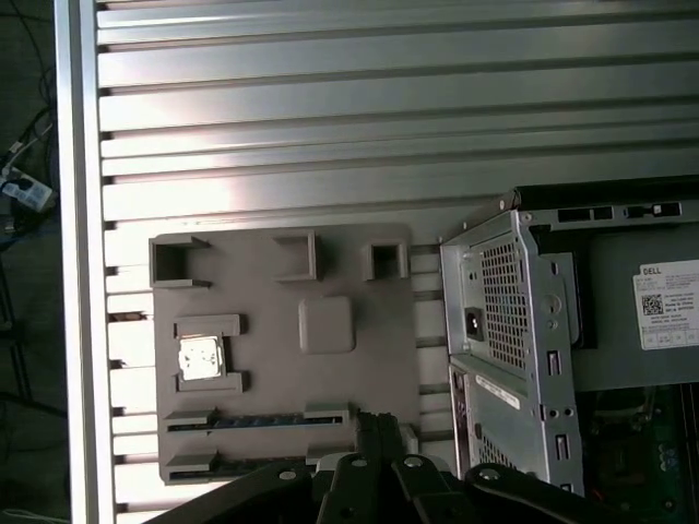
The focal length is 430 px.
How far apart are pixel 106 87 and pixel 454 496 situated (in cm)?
42.9

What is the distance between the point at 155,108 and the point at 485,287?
31.7 centimetres

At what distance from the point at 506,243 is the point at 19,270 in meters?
1.378

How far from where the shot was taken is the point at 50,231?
119.7cm

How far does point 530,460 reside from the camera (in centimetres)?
21.0

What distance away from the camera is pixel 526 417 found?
0.210m

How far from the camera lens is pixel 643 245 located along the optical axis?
215mm

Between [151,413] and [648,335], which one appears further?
[151,413]

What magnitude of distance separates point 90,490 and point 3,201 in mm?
1121

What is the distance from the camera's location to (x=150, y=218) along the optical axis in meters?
0.373

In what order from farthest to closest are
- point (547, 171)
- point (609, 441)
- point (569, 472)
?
point (547, 171) > point (609, 441) > point (569, 472)

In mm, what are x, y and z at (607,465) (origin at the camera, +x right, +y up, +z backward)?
(208, -160, -345)

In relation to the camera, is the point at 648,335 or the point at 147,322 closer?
the point at 648,335

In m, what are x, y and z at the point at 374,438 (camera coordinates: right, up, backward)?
(0.007, -0.052, -0.132)

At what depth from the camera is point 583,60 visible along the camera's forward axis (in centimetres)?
38.7

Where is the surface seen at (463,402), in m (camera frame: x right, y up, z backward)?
(0.087, -0.102, -0.328)

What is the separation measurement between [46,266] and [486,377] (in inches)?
51.71

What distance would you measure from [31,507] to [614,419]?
1.468 m

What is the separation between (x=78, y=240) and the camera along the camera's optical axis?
36.9cm

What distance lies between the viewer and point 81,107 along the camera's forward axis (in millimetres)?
380

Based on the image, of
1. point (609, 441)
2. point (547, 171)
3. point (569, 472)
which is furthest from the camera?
point (547, 171)

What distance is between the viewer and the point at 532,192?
0.666ft

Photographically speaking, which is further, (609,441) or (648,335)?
(609,441)
